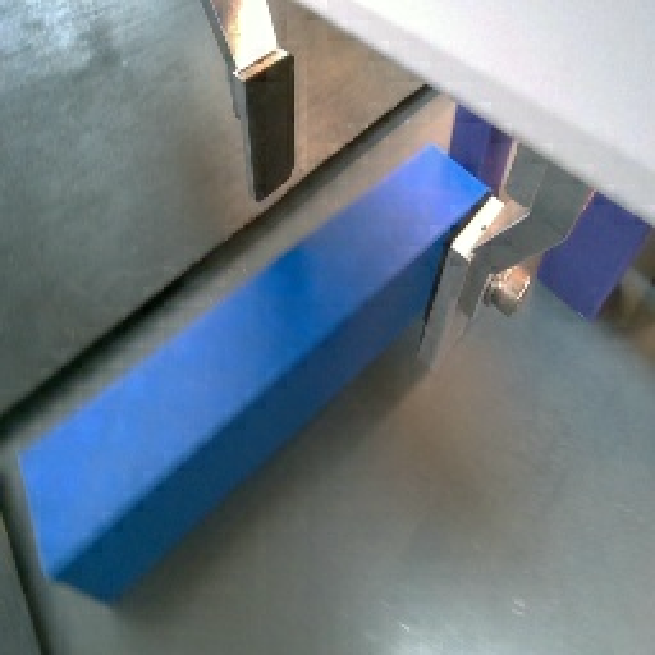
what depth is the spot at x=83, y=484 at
5.1 inches

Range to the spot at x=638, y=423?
6.6 inches

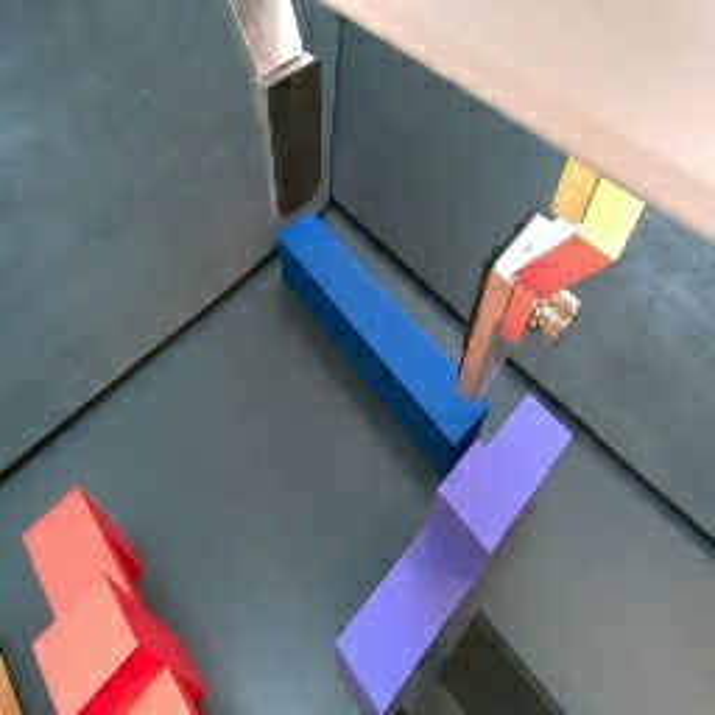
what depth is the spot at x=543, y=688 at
8.8 inches

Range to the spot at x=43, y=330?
12.3 inches

